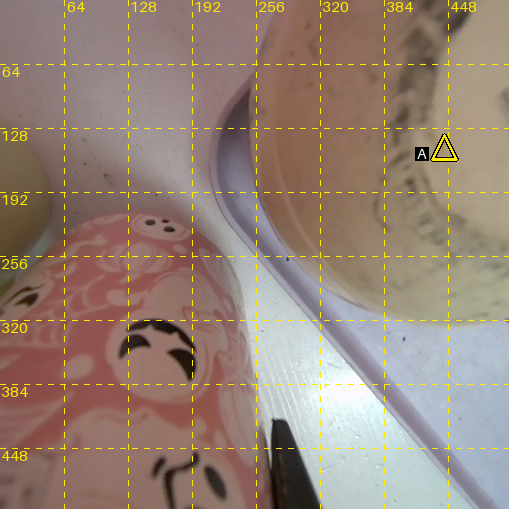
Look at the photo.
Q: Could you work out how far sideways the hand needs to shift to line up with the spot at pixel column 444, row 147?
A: Right by 3.1 cm
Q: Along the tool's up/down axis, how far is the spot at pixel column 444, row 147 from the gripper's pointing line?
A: Up by 7.9 cm
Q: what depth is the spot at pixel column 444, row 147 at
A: 5.3 cm
